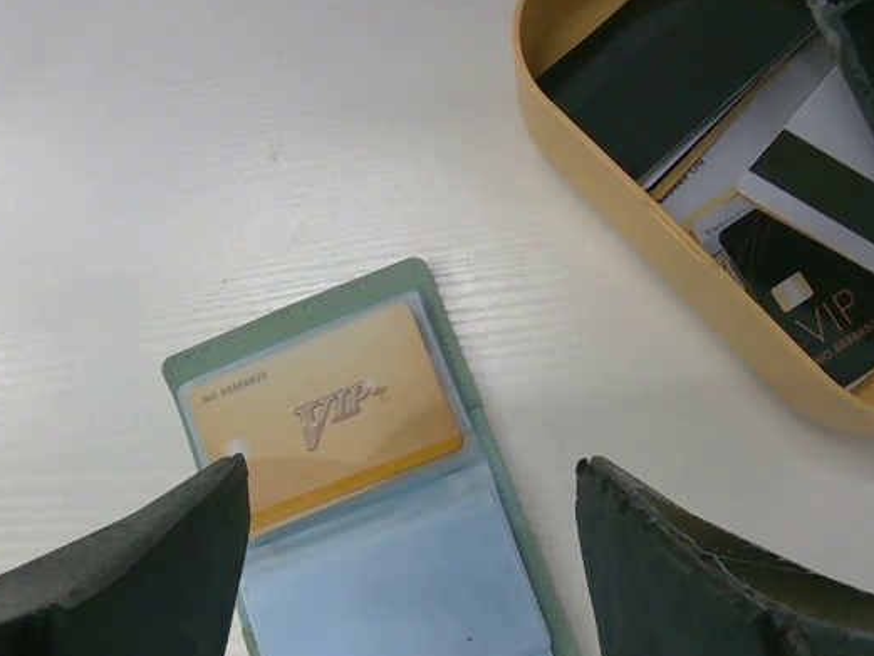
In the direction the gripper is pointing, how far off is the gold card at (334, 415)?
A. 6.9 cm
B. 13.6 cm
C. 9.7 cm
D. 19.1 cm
A.
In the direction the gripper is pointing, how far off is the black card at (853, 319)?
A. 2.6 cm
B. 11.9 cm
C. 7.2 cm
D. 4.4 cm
C.
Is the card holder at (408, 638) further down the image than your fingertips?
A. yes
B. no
A.
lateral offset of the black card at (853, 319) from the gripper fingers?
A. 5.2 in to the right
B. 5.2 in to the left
A.
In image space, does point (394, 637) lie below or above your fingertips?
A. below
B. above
A.
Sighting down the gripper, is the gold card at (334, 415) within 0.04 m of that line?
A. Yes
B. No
B.
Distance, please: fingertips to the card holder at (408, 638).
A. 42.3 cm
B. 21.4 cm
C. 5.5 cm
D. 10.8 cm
D.
